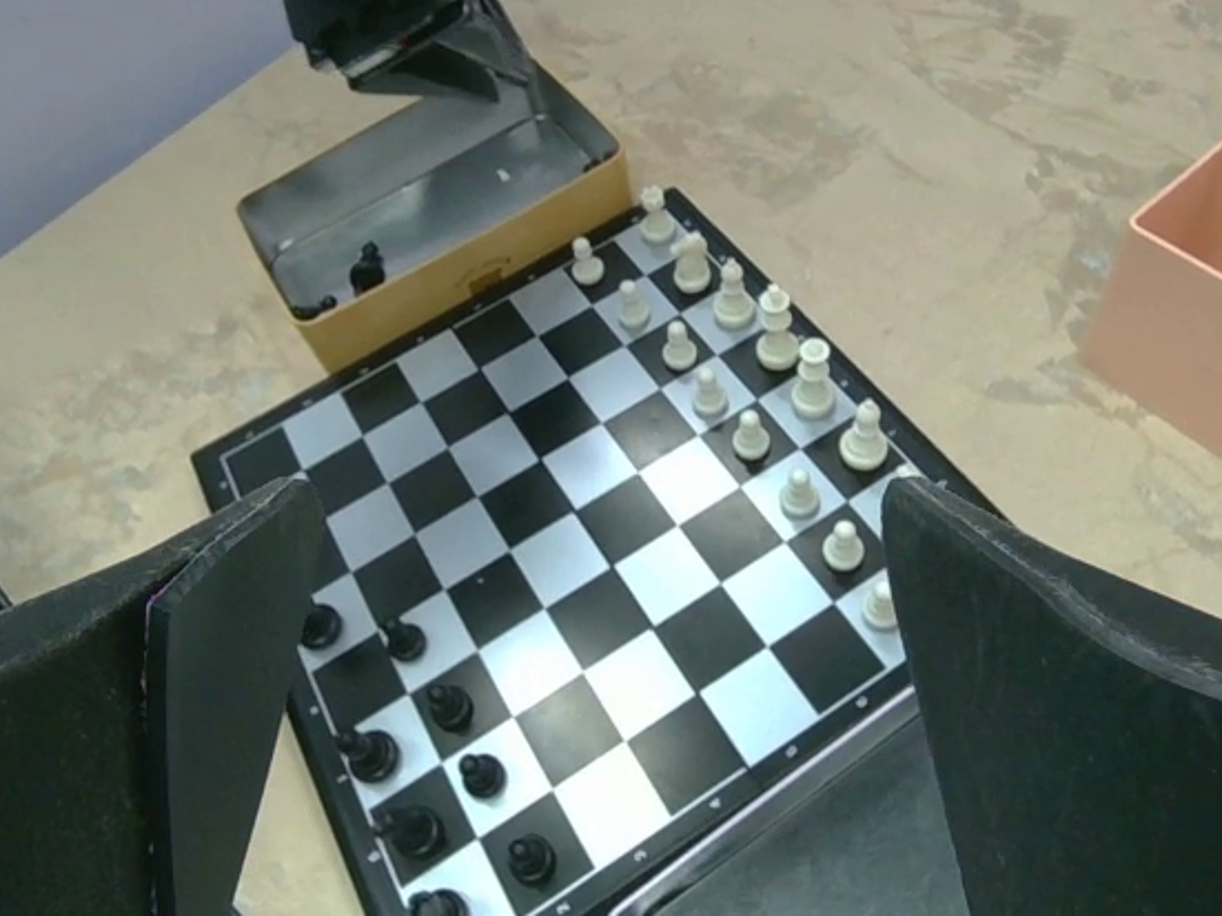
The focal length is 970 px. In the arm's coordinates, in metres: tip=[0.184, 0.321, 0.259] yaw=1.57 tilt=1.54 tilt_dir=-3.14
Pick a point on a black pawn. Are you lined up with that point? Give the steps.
Black pawn: at (482, 770)
Where the gripper would land if lowered vertically: (722, 843)
Gap right in the image ~ -0.083 m
Gap up in the image ~ 0.023 m
Image right, in the arm's axes = (cos(yaw), sin(yaw)) = (cos(1.57), sin(1.57)) = (0.001, 1.000)
Image up, in the arm's axes = (-sin(yaw), cos(yaw)) = (-1.000, 0.001)
Move = gap right * image right + gap up * image up = -0.083 * (0.001, 1.000) + 0.023 * (-1.000, 0.001) = (-0.023, -0.083) m
Target = tip + move = (0.184, 0.321) + (-0.023, -0.083) = (0.161, 0.238) m
Length of the move = sqrt((-0.023)**2 + (-0.083)**2) = 0.086 m
Lined up (within 0.02 m)? 0.086 >= 0.02, so no
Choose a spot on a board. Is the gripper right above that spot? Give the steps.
Board: at (559, 528)
Where the gripper would land if lowered vertically: (722, 843)
Gap right in the image ~ -0.059 m
Gap up in the image ~ 0.125 m
Image right, in the arm's axes = (cos(yaw), sin(yaw)) = (cos(1.57), sin(1.57)) = (0.001, 1.000)
Image up, in the arm's axes = (-sin(yaw), cos(yaw)) = (-1.000, 0.001)
Move = gap right * image right + gap up * image up = -0.059 * (0.001, 1.000) + 0.125 * (-1.000, 0.001) = (-0.125, -0.059) m
Target = tip + move = (0.184, 0.321) + (-0.125, -0.059) = (0.059, 0.262) m
Length of the move = sqrt((-0.125)**2 + (-0.059)**2) = 0.138 m
Lined up (within 0.02 m)? 0.138 >= 0.02, so no
